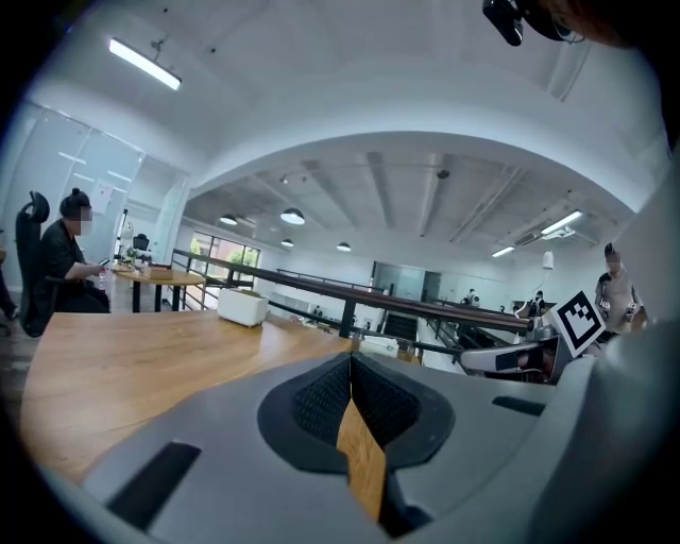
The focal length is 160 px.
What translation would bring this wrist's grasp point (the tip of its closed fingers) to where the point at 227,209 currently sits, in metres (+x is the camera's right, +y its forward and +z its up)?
(-4.671, 5.208, 2.506)

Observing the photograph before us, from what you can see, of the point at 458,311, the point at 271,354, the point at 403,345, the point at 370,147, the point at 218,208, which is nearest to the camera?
the point at 271,354

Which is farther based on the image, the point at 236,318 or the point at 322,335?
the point at 322,335

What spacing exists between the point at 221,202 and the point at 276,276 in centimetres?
643.4

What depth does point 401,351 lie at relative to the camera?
1.698 ft

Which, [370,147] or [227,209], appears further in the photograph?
[227,209]

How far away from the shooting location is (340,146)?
1.22 m

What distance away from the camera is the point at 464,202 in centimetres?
348.6

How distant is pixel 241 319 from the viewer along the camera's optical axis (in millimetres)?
610

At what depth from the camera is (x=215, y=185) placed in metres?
2.11

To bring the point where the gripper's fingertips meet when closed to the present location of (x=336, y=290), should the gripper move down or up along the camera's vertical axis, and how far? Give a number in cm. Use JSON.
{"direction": "down", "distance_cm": 6.4}

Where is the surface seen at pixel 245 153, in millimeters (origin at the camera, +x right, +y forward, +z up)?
(-1324, 1650, 1570)

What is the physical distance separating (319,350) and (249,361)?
10.64 inches

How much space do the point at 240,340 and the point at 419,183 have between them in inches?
173.67

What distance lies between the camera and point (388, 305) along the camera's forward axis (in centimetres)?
85.9

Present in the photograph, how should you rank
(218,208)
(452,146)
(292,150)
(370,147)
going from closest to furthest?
(452,146)
(370,147)
(292,150)
(218,208)

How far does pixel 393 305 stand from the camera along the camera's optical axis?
0.85 metres

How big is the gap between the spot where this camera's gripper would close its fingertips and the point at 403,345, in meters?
0.52

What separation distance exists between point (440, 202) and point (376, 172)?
6.434 feet

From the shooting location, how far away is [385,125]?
998mm

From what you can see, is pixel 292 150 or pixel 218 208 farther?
pixel 218 208

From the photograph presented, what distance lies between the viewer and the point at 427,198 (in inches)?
152.78

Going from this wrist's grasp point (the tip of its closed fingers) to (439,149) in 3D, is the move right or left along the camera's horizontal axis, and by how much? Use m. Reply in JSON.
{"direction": "right", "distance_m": 0.733}

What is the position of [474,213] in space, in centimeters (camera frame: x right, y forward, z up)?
(356.0, 363.4, 163.2)

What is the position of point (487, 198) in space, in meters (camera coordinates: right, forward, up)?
(3.375, 2.921, 1.764)

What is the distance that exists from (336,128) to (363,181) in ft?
10.08

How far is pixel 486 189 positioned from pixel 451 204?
113.3cm
